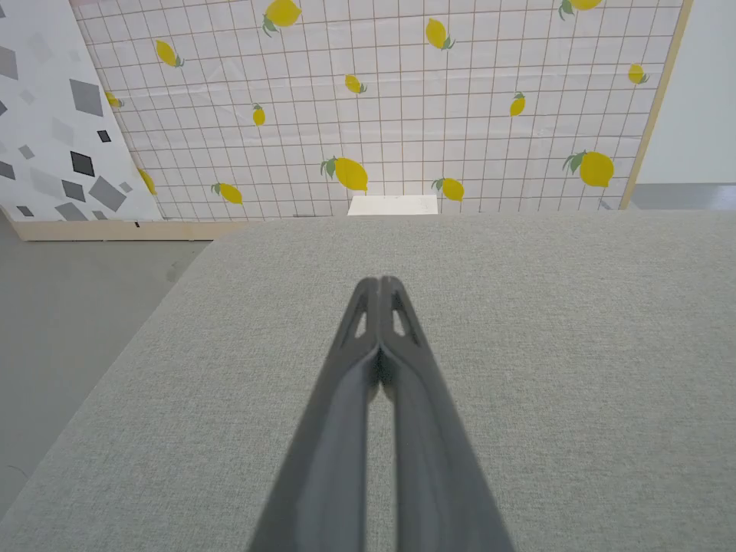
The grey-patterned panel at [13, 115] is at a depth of 893 mm.
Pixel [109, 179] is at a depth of 991 mm.
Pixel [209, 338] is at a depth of 316 mm.
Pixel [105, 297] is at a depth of 952 mm.
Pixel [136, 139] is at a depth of 912 mm.
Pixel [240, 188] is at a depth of 976 mm.
